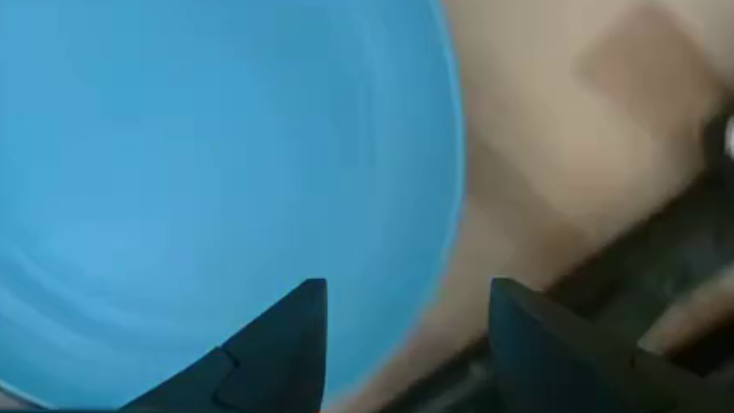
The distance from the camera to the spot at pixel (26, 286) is 22.5 cm.
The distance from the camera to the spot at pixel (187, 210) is 21.6 cm.
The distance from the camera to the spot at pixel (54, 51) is 19.6 cm.
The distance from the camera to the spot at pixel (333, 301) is 20.5 cm.
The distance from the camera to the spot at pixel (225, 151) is 20.4 cm.
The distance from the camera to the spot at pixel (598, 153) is 18.7 cm.
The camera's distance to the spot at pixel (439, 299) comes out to 22.1 cm.
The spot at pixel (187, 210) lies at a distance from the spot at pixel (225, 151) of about 3.2 cm.
